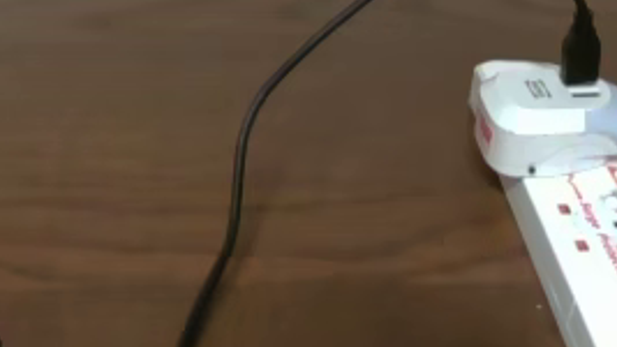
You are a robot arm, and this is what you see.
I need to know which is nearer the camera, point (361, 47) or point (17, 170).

Point (17, 170)

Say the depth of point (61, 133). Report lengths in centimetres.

Around 41.5 cm

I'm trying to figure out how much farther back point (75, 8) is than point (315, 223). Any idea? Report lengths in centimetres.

Around 17.4 cm

